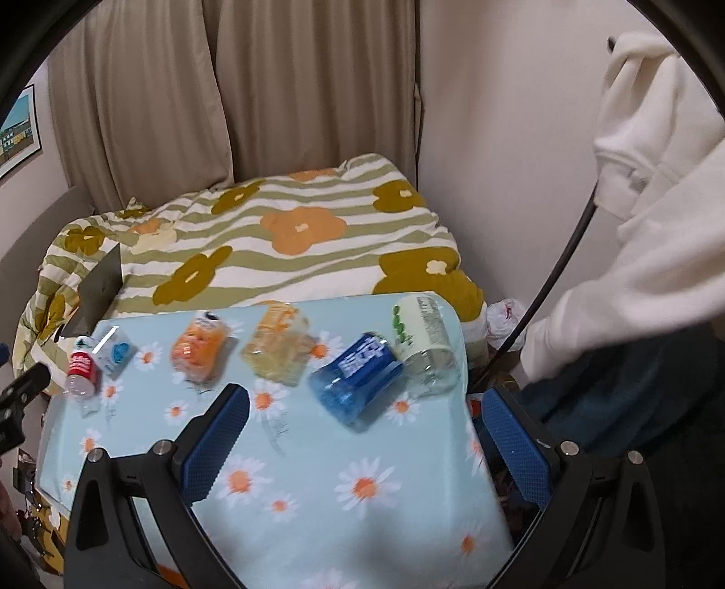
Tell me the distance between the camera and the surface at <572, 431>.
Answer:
6.4 inches
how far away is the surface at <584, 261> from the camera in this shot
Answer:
17.7 inches
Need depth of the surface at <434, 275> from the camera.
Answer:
21.0 inches
